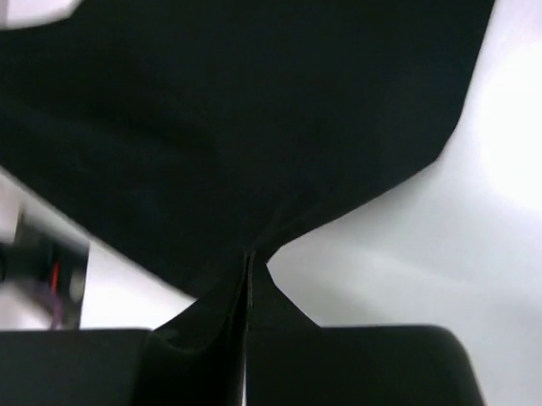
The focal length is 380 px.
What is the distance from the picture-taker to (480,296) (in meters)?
0.21

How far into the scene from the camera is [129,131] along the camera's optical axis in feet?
1.08

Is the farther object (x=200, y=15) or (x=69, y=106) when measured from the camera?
(x=69, y=106)

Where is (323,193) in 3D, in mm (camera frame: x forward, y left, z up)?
(262, -36, 6)

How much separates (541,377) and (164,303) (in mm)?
288

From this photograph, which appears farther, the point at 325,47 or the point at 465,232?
the point at 325,47

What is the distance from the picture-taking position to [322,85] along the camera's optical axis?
0.844ft

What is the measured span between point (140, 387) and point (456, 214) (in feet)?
0.72

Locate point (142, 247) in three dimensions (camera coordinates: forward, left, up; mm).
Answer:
(331, 114, -40)

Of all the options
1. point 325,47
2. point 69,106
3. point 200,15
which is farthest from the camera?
point 69,106

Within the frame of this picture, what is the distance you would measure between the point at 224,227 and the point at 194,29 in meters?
0.16

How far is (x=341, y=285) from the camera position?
0.840 ft

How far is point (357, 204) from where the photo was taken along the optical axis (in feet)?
0.82

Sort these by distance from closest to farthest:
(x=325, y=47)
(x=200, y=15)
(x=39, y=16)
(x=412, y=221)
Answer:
(x=412, y=221) → (x=325, y=47) → (x=200, y=15) → (x=39, y=16)

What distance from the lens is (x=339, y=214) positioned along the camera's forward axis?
0.839ft

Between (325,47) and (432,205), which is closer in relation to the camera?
(432,205)

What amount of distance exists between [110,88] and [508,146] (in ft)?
1.01

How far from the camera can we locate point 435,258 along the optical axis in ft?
0.73

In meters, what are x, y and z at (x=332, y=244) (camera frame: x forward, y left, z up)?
(0.261, -0.042, -0.029)

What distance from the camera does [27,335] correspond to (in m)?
0.03

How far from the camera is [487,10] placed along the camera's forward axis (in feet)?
0.69

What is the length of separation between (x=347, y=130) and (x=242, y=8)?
12.6 centimetres

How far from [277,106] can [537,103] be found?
0.512 ft
